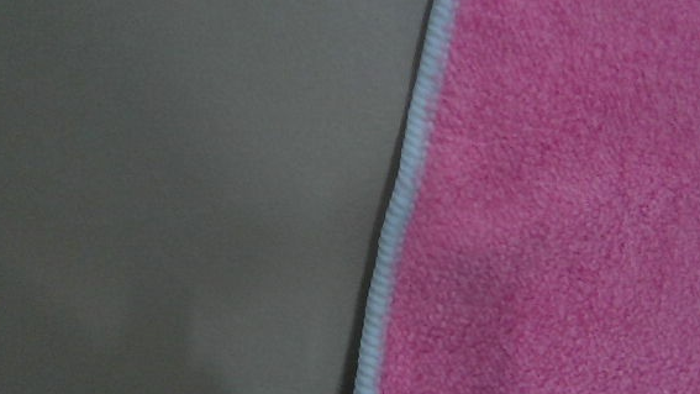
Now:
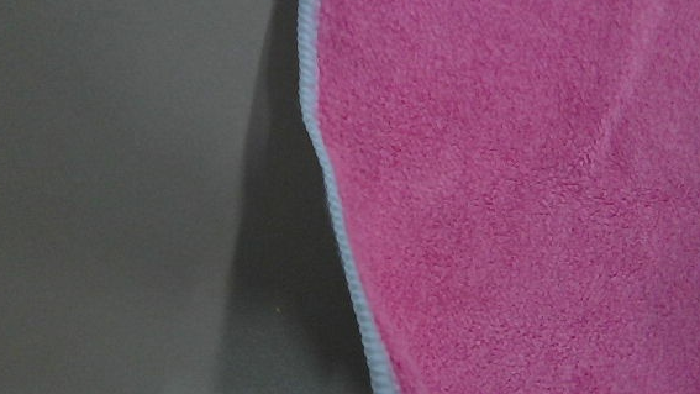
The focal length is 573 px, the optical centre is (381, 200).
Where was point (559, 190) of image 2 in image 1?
out of view
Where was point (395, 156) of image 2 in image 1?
[543, 154]
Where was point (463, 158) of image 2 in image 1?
[618, 161]
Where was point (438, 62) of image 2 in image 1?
[598, 51]
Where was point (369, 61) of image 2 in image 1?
[524, 44]
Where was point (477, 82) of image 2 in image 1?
[638, 76]
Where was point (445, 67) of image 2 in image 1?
[605, 57]
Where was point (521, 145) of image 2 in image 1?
[681, 150]
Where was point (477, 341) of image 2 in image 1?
[619, 371]
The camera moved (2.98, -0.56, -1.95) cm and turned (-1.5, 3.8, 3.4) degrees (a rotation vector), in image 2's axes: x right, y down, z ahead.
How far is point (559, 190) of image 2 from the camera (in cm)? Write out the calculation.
In image 1: out of view, so can't triangulate
Depth by eye ≈ 20.6 cm
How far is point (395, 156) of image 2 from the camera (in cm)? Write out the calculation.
In image 1: (543, 154)
Lens distortion: small
Without the rotation = (543, 154) rotated by (1.5, -3.8, -3.4) degrees = (500, 131)
Shift in x = 500 - 395 = 105 px
Pixels from centre = 500 - 381 = 119 px
Depth = (focal length × move right - pixels from centre × move ahead) / shift = (573 × 2.98 - 119 × (-1.95)) / 105 = (1707.54 - (-232.05)) / 105 = 1939.59 / 105 = 18.5 cm
